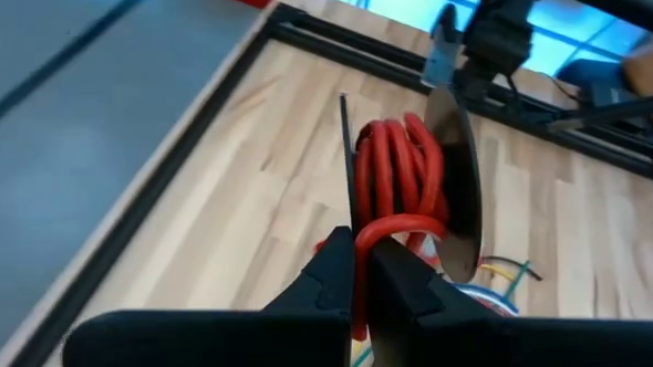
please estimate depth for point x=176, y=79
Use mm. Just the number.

1657

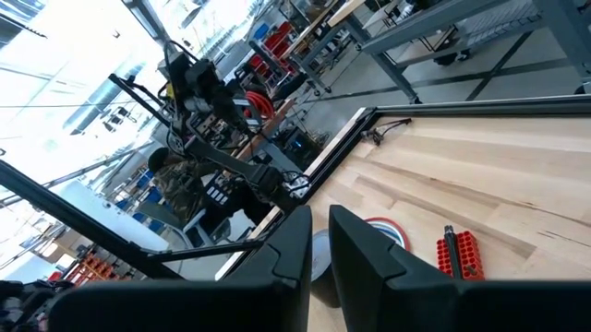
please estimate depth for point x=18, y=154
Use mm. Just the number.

3762

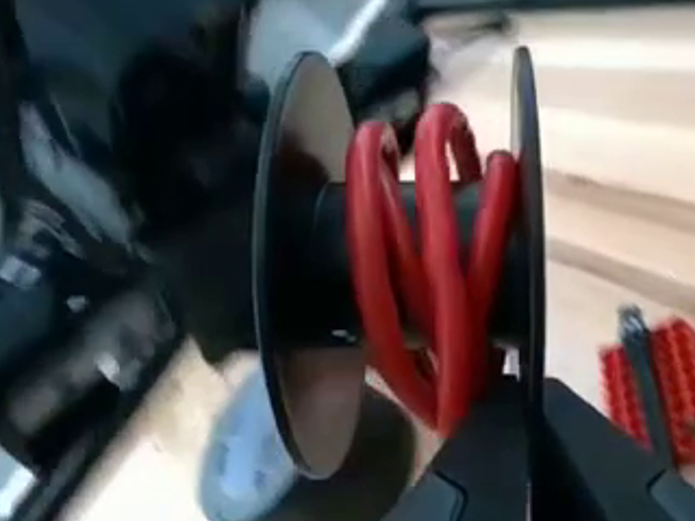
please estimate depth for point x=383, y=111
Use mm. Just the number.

253

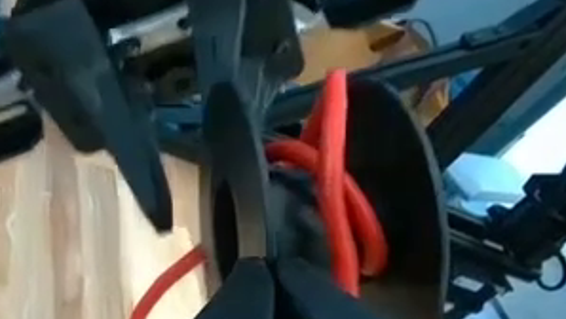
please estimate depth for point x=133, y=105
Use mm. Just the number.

190

